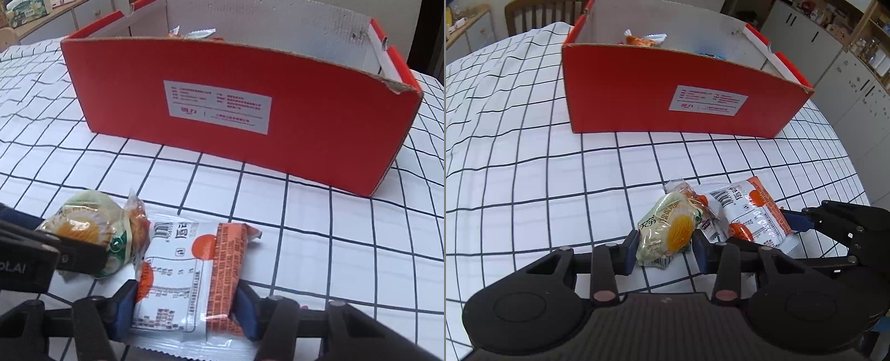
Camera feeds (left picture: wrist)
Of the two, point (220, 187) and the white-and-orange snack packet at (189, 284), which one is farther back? Point (220, 187).
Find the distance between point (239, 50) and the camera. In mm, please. 166 millimeters.
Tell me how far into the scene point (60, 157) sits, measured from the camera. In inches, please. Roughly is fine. The camera is 10 inches from point (60, 157).
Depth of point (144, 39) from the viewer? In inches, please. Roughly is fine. That's 7 inches.
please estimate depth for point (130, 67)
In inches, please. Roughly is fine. Roughly 8 inches from the viewpoint.
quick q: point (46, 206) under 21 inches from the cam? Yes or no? Yes
